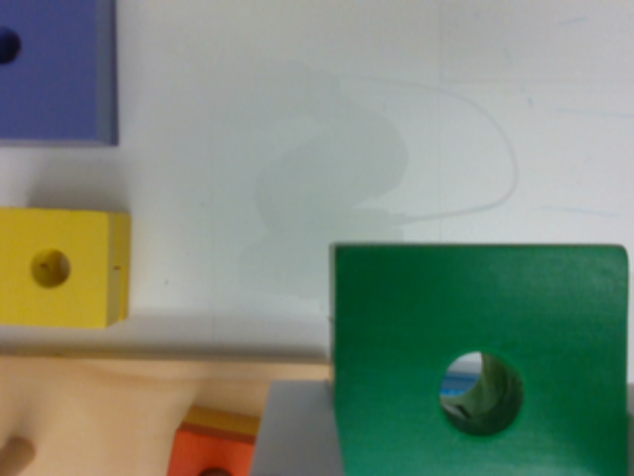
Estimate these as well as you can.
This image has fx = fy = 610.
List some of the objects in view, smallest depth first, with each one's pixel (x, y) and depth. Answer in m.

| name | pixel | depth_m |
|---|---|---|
| red wooden block | [193, 453] | 0.245 |
| blue wooden block | [58, 78] | 0.258 |
| yellow wooden block | [199, 417] | 0.264 |
| yellow wooden block | [58, 268] | 0.276 |
| wooden board | [94, 417] | 0.278 |

